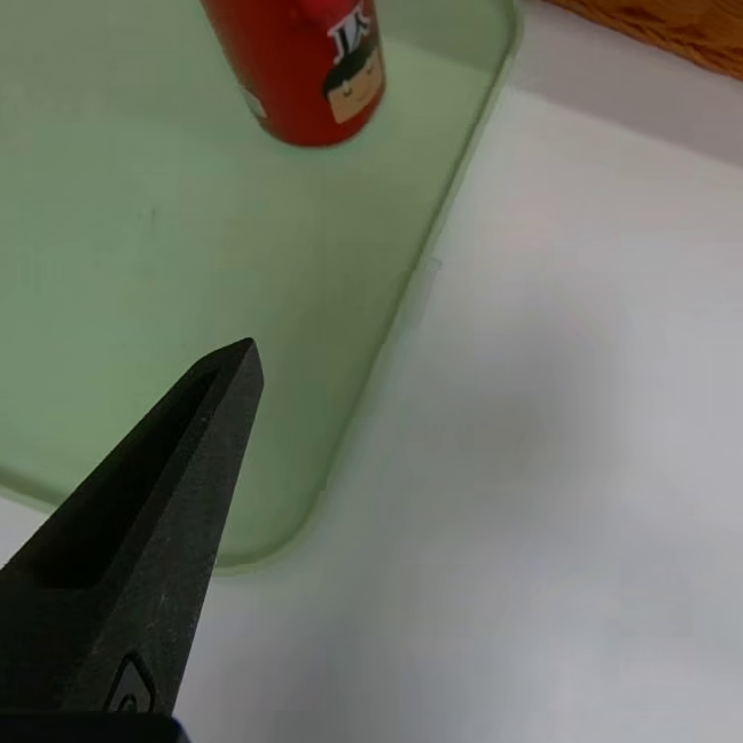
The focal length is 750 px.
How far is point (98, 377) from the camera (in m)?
0.27
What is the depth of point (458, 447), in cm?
27.6
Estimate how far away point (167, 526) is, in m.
0.08
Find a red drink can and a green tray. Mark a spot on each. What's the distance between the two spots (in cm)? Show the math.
Red drink can: pixel (297, 30), depth ≈ 23.9 cm
Green tray: pixel (32, 219), depth ≈ 28.8 cm
Gap in the image plane ≈ 12.5 cm
Depth gap = 28.8 - 23.9 = 4.9 cm
Distance = sqrt(gap in the image plane^2 + depth gap^2) = sqrt(12.5^2 + 4.9^2) = 13.4 cm
